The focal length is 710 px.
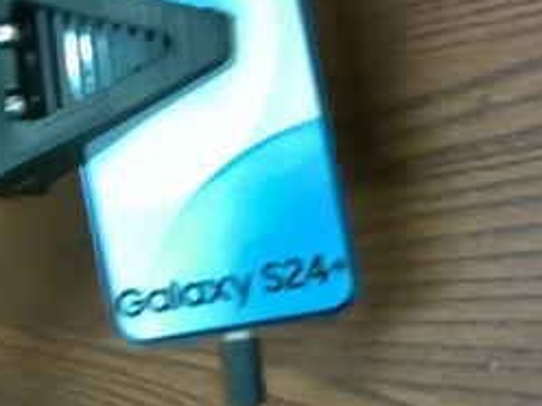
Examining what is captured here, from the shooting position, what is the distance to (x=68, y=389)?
37.5 cm

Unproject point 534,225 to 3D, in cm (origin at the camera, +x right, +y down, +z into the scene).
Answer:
(8.1, 0.8, 24.8)

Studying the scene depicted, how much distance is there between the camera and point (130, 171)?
21.2 centimetres

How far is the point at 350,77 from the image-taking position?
29.5cm

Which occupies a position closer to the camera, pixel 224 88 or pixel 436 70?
pixel 224 88

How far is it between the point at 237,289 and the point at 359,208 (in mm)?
90

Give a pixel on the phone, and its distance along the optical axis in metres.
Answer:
(215, 147), 0.210 metres

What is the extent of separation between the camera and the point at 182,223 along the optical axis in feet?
0.690

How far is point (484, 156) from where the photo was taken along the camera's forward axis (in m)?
0.260

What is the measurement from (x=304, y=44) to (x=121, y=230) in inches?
2.93

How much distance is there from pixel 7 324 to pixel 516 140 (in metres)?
0.306

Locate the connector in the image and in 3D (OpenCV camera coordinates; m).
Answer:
(241, 369), at (-0.009, 0.051, 0.214)

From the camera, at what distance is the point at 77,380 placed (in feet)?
1.216

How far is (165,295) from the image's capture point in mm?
210

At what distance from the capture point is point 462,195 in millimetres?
262

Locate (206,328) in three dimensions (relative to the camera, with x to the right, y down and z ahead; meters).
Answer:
(-0.019, 0.037, 0.209)

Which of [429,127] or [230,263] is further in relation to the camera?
[429,127]

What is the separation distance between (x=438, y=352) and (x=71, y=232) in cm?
21.6
